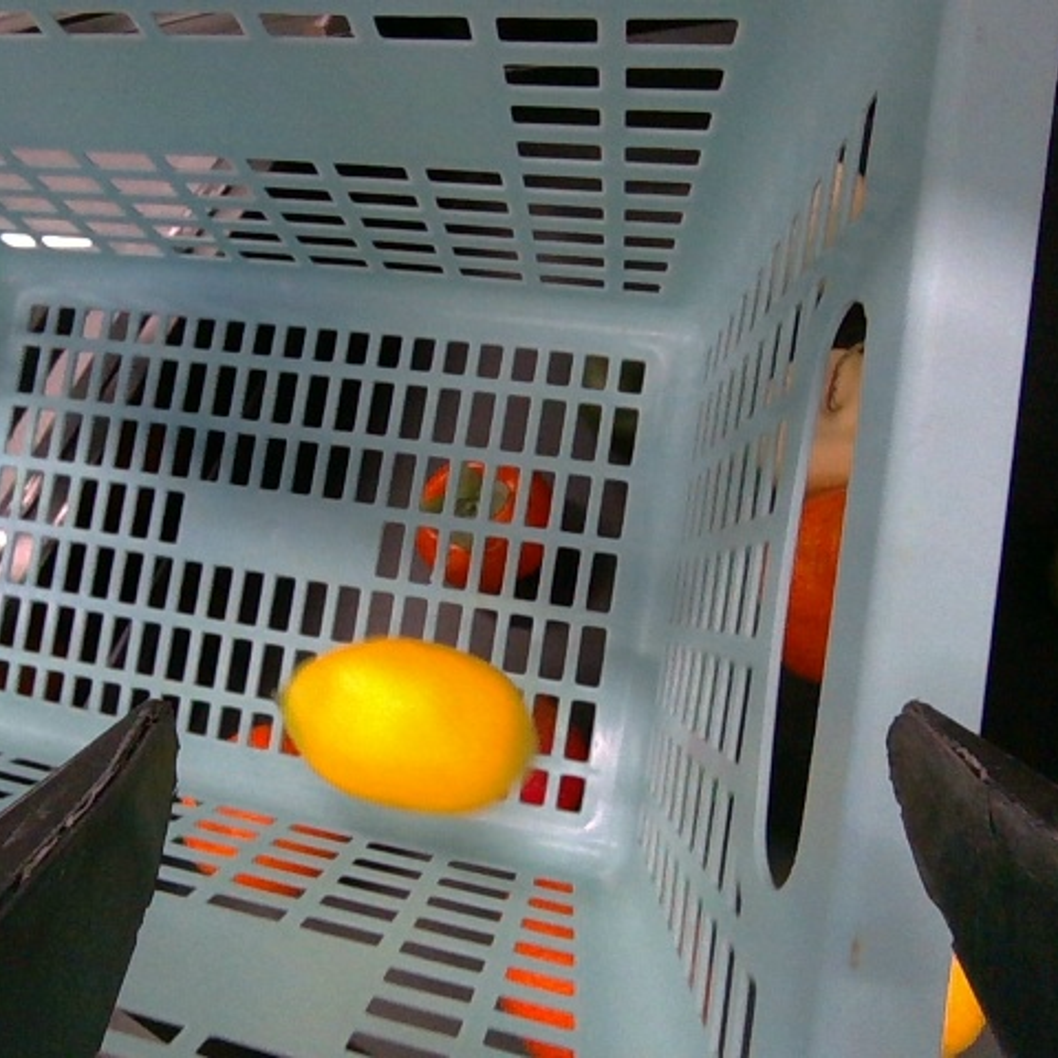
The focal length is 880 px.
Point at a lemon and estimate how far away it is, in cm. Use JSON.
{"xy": [413, 726], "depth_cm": 28.4}
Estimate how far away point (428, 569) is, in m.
0.358
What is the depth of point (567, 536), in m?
0.348
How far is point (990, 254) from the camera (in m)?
0.137
